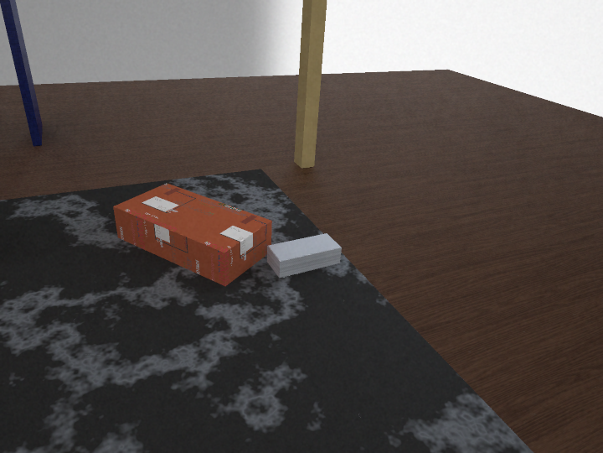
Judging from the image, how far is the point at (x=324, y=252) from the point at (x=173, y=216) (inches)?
About 7.6 inches
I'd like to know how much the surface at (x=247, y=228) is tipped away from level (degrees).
About 0°
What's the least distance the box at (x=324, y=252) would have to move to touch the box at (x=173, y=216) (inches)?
About 0.4 inches
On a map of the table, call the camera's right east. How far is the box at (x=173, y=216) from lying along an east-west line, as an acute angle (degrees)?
About 31°
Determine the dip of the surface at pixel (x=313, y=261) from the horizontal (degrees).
About 90°
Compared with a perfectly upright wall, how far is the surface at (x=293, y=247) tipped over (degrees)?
About 90°
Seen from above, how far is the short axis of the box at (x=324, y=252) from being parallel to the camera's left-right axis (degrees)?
About 61°
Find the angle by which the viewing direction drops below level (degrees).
About 29°
